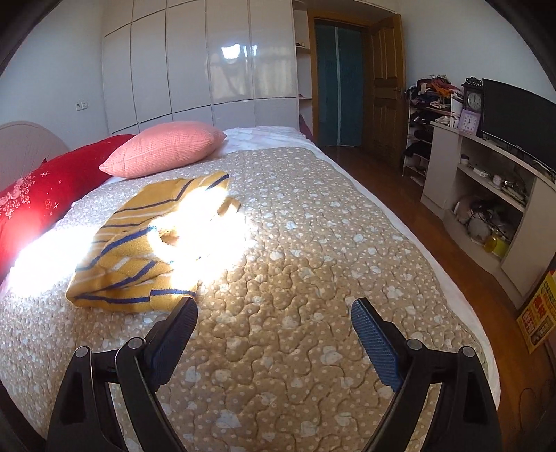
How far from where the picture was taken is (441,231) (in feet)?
3.69

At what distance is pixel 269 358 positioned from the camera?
0.15 meters

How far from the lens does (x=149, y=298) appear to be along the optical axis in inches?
6.84

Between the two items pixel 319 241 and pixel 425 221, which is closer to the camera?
pixel 319 241

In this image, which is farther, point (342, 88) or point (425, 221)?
point (342, 88)

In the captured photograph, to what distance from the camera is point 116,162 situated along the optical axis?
1.702 feet

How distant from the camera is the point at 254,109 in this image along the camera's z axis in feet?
5.94

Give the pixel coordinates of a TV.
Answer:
(514,115)

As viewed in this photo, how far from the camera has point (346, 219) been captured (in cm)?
30.4

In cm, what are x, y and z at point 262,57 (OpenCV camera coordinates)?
(-11.7, -173.5, 149.6)

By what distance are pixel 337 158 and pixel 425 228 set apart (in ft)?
5.06

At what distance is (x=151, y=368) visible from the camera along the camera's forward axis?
5.7cm

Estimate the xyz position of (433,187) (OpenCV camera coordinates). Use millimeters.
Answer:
(1176, -384, 1231)

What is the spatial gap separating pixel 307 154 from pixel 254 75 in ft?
5.48

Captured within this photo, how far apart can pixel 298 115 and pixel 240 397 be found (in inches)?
89.38

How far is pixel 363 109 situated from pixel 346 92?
357 millimetres

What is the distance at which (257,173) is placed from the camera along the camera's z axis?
19.15 inches
